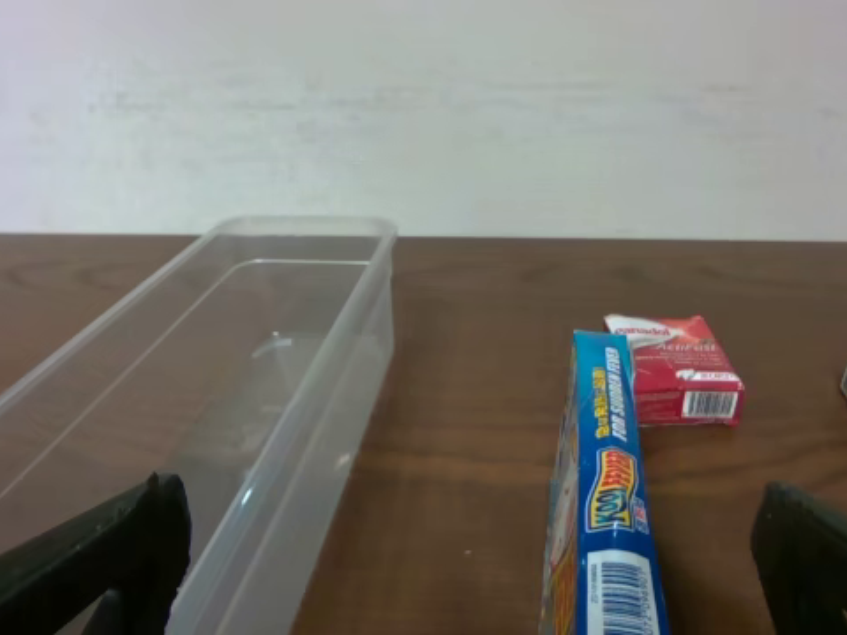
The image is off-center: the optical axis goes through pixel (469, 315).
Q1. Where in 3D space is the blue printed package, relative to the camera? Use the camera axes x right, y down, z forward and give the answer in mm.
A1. (34, 70, 144)

